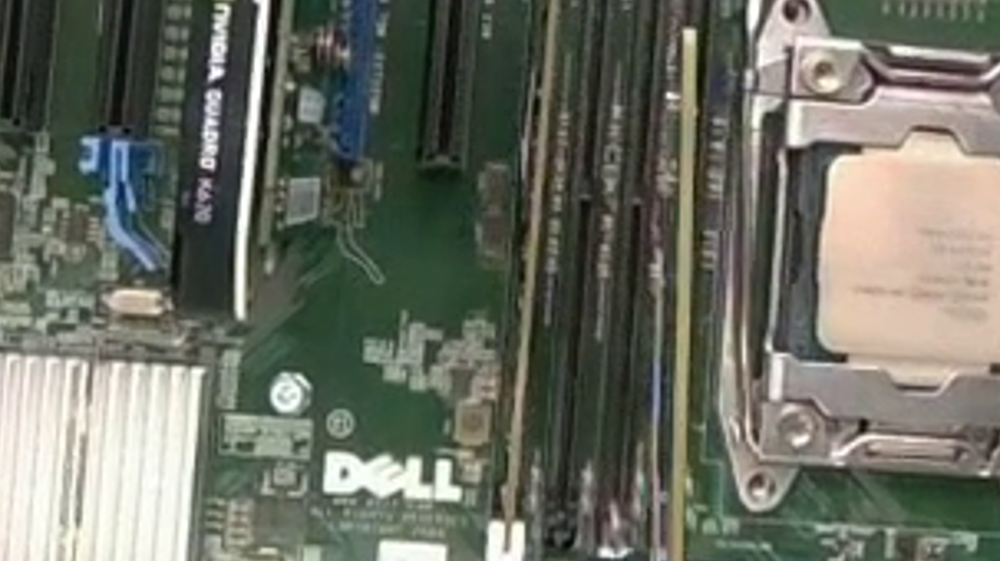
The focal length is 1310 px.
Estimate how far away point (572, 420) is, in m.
0.254
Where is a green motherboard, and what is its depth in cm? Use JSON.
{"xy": [371, 453], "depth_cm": 25.4}
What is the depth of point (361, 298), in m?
0.256
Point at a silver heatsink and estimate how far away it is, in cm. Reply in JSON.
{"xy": [77, 453], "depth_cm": 24.1}
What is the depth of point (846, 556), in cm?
25.9
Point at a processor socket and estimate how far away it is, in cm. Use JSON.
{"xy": [912, 282], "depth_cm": 25.5}
